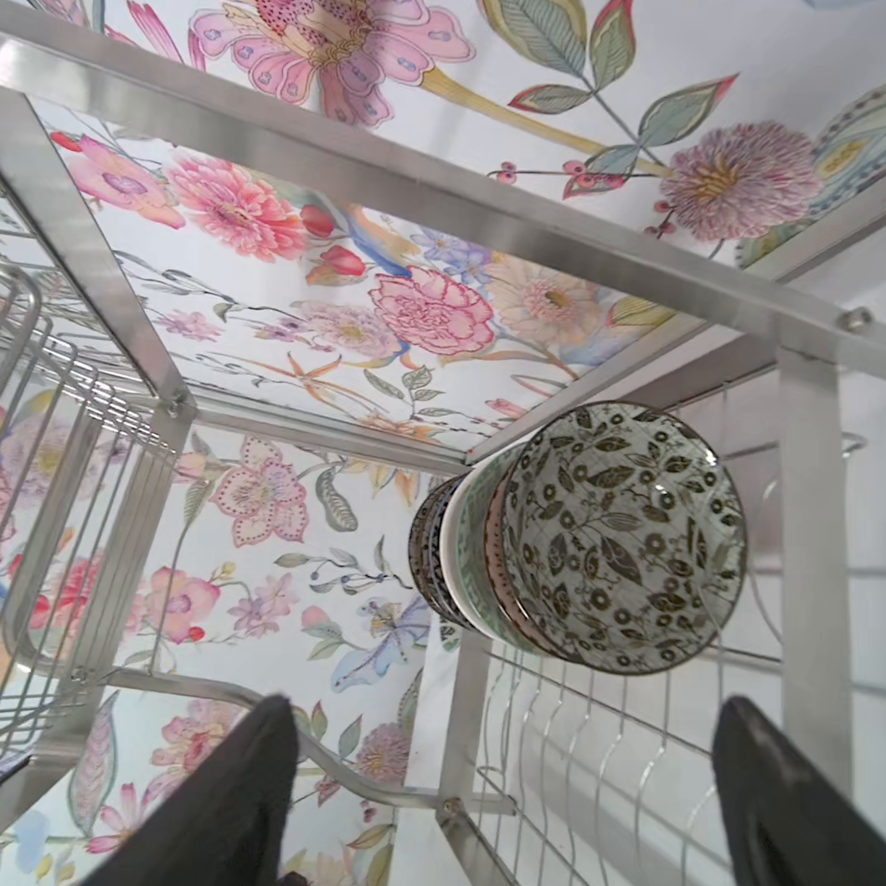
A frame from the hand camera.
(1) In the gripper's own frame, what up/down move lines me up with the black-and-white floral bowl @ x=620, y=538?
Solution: 103 mm down
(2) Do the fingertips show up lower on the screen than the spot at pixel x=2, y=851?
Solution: no
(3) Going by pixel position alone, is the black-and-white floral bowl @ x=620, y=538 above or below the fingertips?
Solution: above
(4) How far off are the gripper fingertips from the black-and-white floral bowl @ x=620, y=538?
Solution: 216 mm
